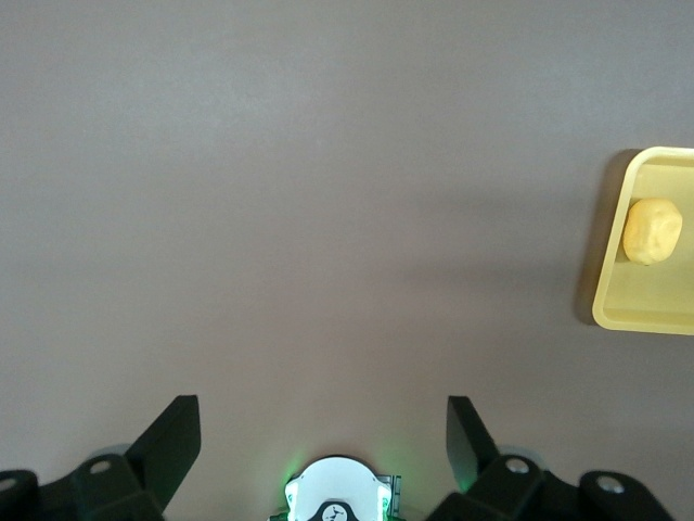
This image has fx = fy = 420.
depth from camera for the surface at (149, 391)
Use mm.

~707 millimeters

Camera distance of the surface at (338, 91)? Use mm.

~562 millimeters

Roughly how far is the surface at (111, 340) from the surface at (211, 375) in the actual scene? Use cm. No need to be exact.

~17 centimeters

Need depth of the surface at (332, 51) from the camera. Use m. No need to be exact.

~0.55 meters

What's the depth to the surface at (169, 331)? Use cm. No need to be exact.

~67 centimeters

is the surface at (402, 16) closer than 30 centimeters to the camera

no

